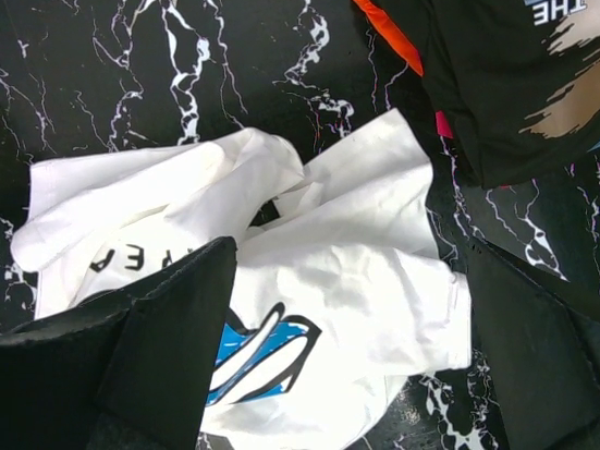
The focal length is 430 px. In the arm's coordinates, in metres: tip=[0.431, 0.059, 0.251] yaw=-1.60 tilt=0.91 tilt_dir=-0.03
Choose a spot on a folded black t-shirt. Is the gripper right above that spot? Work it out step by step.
Folded black t-shirt: at (512, 47)
Spot straight below the gripper: (349, 227)
Error right in the picture ≈ 0.110 m
Error up in the picture ≈ 0.123 m
Picture right, in the arm's axes = (cos(yaw), sin(yaw)) = (cos(-1.60), sin(-1.60)) = (-0.029, -1.000)
Picture up, in the arm's axes = (-sin(yaw), cos(yaw)) = (1.000, -0.029)
Move = error right × picture right + error up × picture up = 0.110 × (-0.029, -1.000) + 0.123 × (1.000, -0.029) = (0.120, -0.114) m
New position = tip + move = (0.431, 0.059) + (0.120, -0.114) = (0.551, -0.055) m
Length of the move = √(0.120² + (-0.114)²) = 0.166 m
Lined up (within 0.02 m)? 0.166 ≥ 0.02, so no
